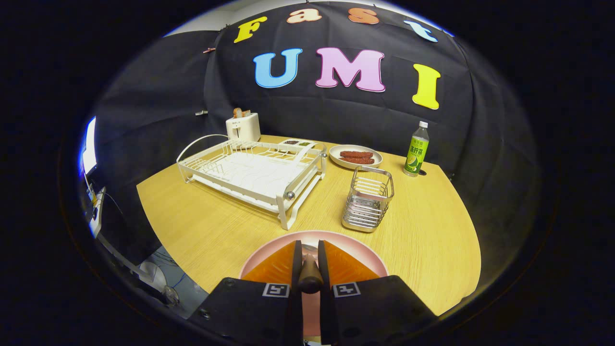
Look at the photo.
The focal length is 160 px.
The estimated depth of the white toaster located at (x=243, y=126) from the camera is 58cm.
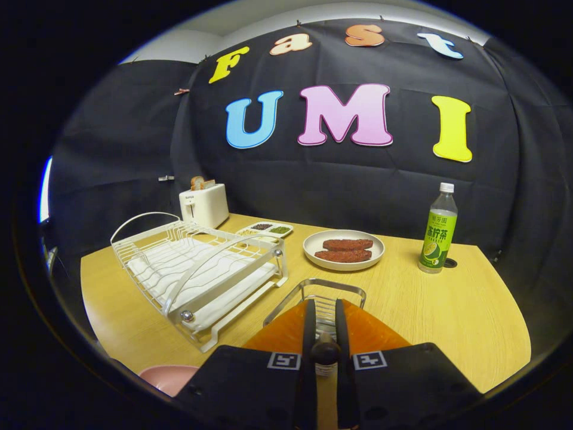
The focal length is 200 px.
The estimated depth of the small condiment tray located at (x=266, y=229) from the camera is 62cm.
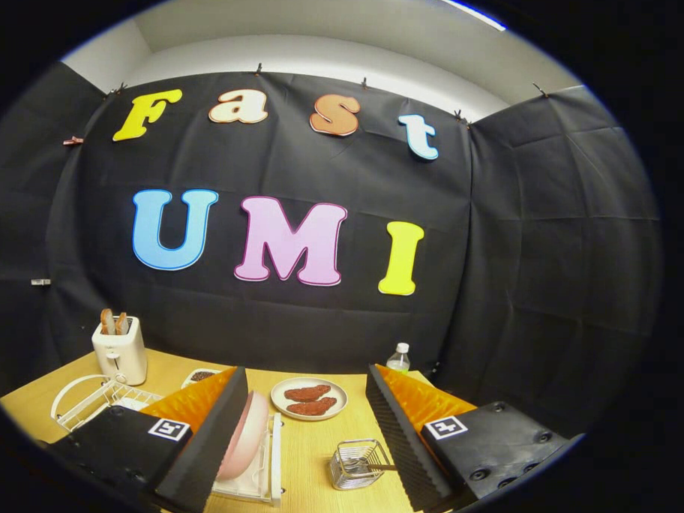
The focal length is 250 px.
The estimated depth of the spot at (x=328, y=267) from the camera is 78cm.
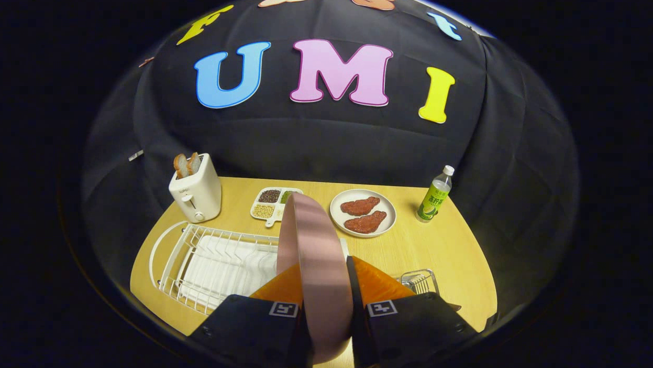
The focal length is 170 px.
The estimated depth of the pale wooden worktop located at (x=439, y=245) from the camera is 39cm.
